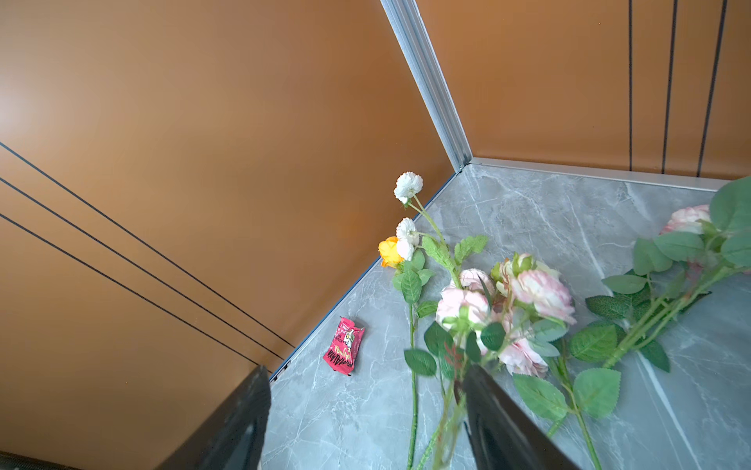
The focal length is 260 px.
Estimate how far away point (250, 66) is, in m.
0.444
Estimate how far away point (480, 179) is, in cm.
60.0
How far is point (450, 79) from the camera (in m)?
0.580
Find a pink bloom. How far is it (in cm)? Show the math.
Position in the image: (538, 289)
Opposite edges: (536, 310), (557, 280)
Size in pixels = √((557 − 536)² + (310 − 280)²) = 37 px
Physical size ≈ 4.5 cm
Depth = focal length × physical size ÷ size in pixels = 260 × 4.5 ÷ 37 = 31.6 cm
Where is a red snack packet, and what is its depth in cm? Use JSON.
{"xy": [340, 356], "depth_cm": 48.4}
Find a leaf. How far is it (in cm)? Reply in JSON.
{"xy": [598, 382], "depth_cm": 26.6}
